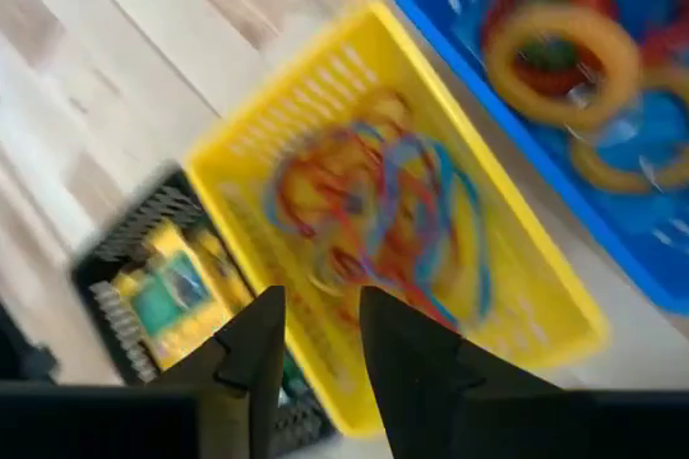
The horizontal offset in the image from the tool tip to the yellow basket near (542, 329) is 10 cm right.
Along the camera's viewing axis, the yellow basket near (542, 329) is 17 cm out.
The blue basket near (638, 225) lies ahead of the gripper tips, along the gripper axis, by 7 cm.
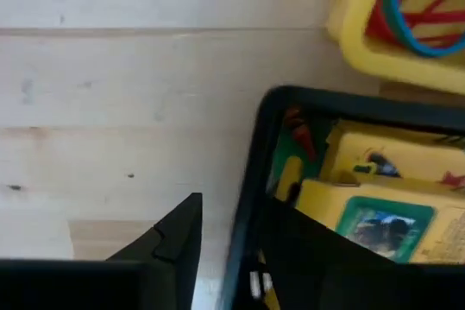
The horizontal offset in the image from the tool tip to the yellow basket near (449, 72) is 5 cm right.
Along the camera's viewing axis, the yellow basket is 6 cm out.
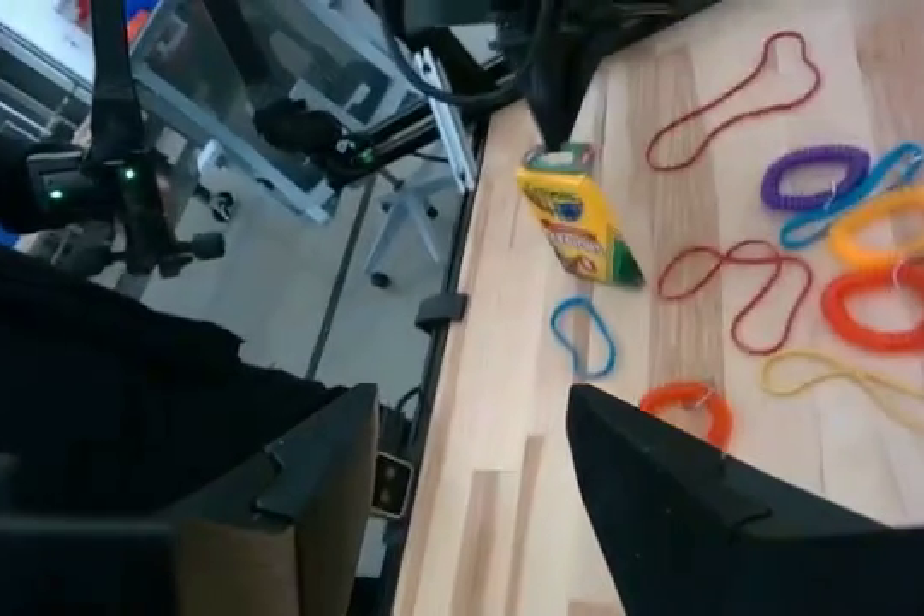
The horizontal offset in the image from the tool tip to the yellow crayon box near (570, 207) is 9 cm right.
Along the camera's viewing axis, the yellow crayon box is 37 cm out.
